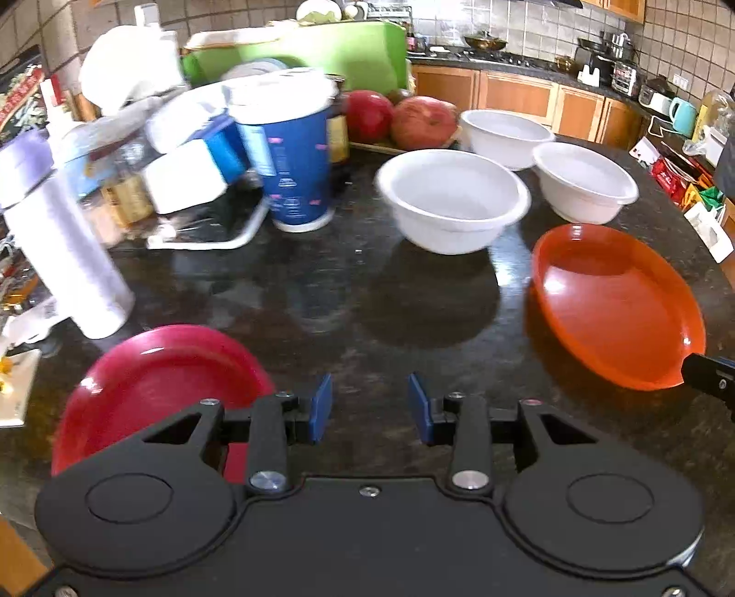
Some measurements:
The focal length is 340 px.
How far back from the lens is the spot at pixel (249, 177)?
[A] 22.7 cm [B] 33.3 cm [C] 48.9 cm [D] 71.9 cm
B

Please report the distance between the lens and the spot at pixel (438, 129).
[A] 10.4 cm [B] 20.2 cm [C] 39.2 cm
C

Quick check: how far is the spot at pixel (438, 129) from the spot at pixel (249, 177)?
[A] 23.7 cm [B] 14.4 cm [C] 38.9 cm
A

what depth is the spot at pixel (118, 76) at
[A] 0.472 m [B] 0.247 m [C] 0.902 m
B

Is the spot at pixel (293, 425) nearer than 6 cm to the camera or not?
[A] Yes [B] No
B

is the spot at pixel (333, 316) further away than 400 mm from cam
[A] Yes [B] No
B

